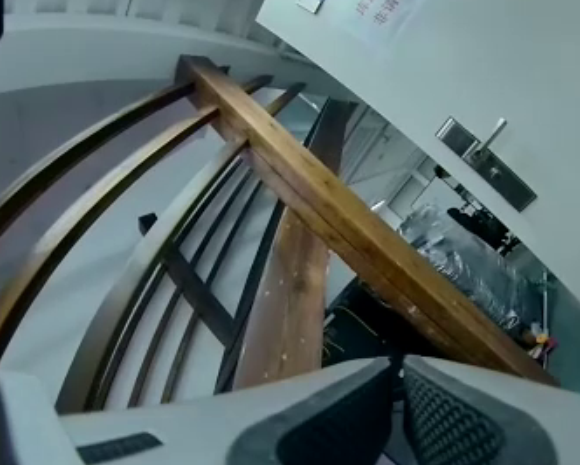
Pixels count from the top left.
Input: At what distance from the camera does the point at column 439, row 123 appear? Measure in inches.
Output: About 24.9 in.
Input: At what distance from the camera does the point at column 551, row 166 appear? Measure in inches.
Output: About 17.6 in.
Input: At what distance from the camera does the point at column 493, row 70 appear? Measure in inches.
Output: About 18.9 in.
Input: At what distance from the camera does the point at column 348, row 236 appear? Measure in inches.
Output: About 34.8 in.
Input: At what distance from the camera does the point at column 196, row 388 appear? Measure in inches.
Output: About 69.9 in.
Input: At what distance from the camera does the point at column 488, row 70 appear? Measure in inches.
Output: About 19.2 in.
